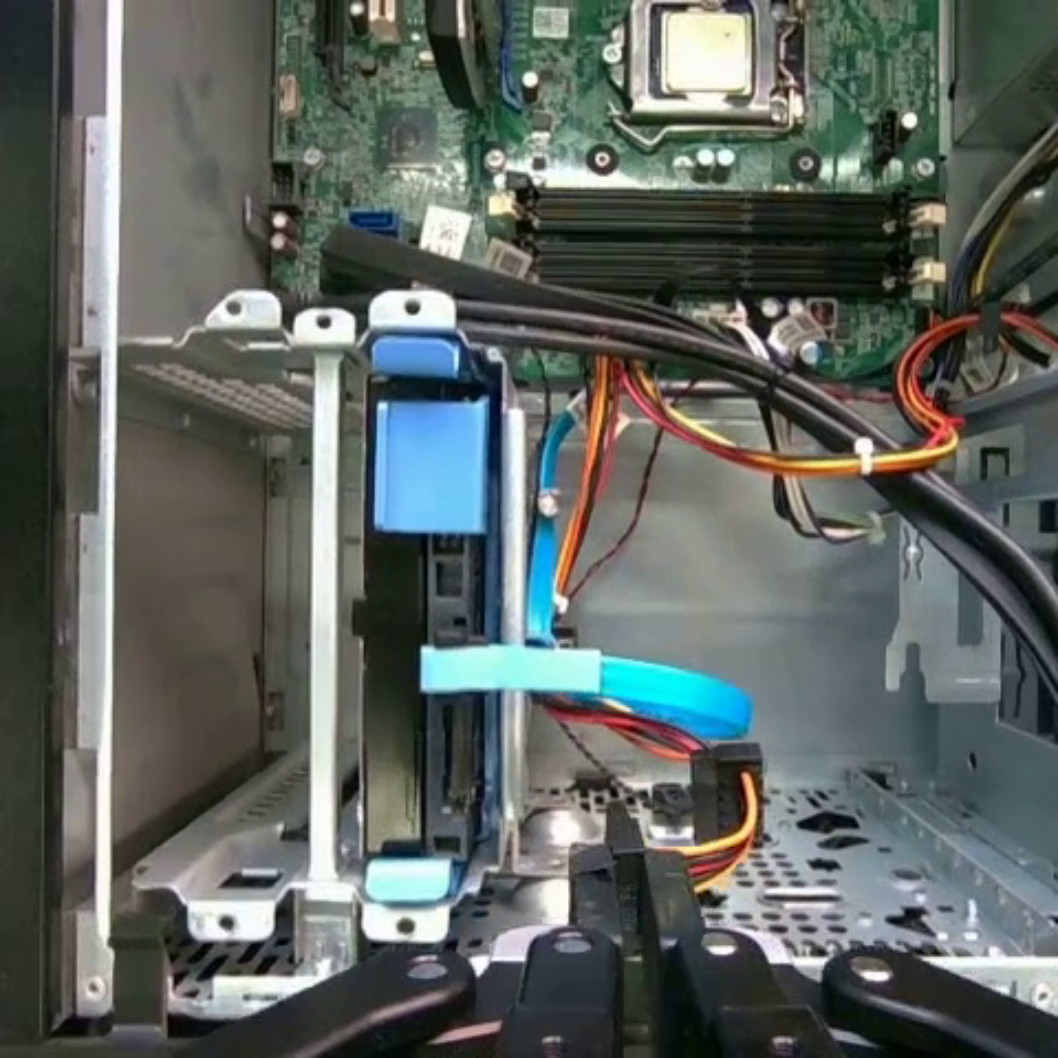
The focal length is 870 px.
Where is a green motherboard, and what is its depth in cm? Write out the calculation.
Position in the image: (373, 137)
Opposite edges: (274, 145), (940, 145)
Apparent size = 940 - 274 = 666 px
True size ≈ 24.7 cm
Distance from the camera = focal length × true size / apparent size = 870 × 24.7 / 666 = 32.3 cm
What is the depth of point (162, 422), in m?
0.241
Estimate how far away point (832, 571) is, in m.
0.337
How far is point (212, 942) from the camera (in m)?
0.174
